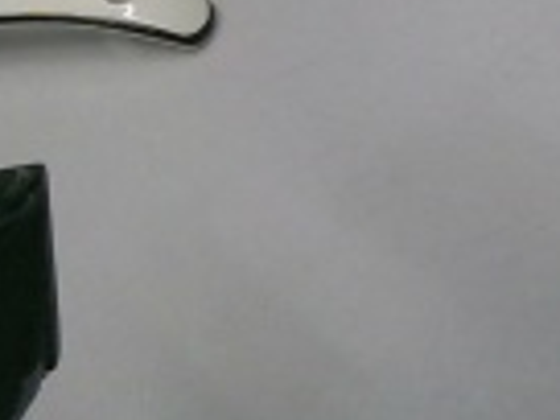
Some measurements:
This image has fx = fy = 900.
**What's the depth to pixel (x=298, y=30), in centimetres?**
Maybe 19.7cm.

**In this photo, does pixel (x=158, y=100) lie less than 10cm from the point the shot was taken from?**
no

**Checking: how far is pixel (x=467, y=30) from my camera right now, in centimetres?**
Roughly 18.7cm.

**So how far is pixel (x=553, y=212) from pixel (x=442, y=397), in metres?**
Somewhere around 0.040m.

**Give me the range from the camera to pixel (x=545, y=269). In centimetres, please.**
Pixel (x=545, y=269) sits about 14.9cm away.

